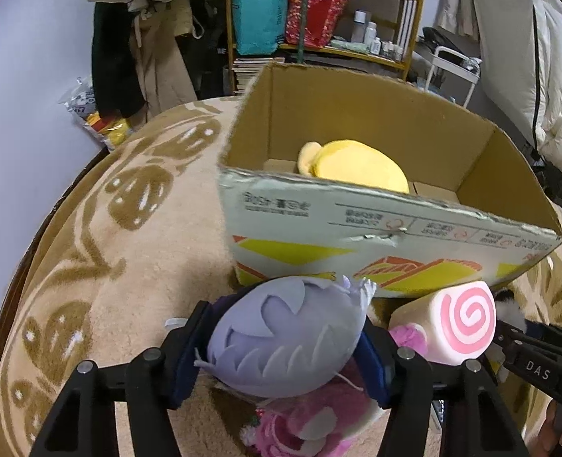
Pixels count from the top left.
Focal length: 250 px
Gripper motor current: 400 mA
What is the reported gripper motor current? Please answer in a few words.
400 mA
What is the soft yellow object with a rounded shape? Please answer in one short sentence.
It appears to be a plush toy.
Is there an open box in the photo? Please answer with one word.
Yes
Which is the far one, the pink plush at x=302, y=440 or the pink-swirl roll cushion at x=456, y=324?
pink-swirl roll cushion
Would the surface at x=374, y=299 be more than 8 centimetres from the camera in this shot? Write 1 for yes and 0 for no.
1
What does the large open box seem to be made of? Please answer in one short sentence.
It seems to be made of cardboard.
